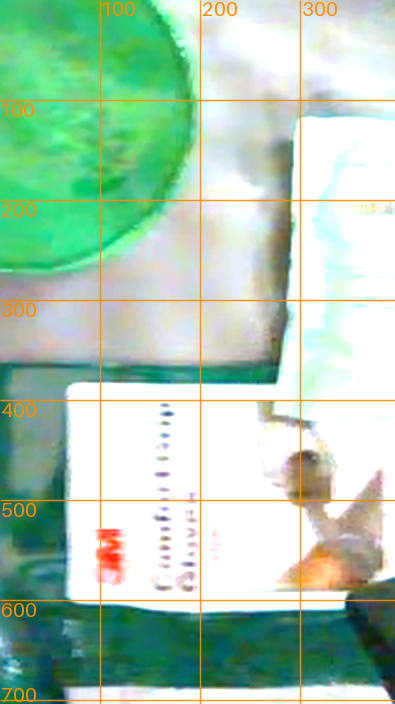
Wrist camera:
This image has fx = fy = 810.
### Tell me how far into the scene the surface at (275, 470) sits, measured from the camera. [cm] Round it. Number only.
24

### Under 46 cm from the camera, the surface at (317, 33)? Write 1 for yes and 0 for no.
1

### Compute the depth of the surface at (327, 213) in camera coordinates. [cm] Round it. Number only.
23

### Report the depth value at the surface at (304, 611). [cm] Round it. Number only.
23

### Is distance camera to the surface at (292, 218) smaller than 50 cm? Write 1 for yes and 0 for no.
1

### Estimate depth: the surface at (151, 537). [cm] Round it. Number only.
24

